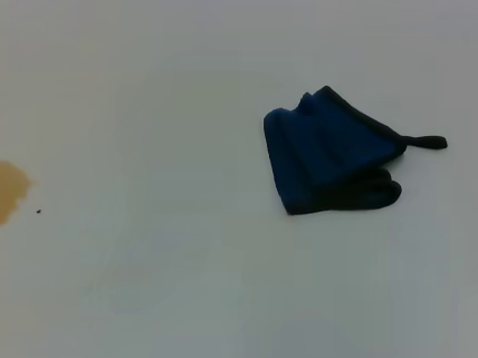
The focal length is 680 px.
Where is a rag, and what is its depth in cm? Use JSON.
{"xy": [328, 151], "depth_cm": 60.8}
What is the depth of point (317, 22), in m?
0.723
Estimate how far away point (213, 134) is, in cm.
64.1
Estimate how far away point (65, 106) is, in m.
0.668
